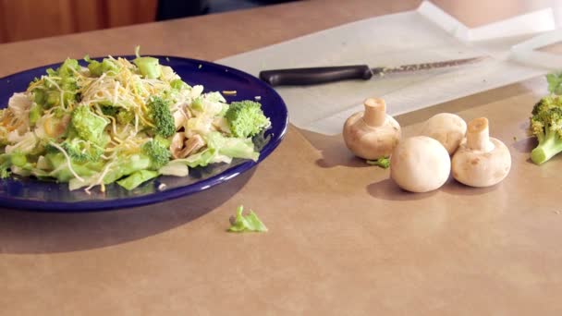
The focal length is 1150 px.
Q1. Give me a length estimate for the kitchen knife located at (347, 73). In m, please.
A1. 0.204 meters

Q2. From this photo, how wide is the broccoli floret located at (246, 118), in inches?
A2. 1.4 inches

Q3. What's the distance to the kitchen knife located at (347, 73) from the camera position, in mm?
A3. 1078 millimeters

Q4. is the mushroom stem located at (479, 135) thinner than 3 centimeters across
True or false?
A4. true

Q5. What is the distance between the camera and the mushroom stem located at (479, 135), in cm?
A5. 87.3 centimeters

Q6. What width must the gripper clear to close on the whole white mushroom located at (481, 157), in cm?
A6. 4.4 centimeters

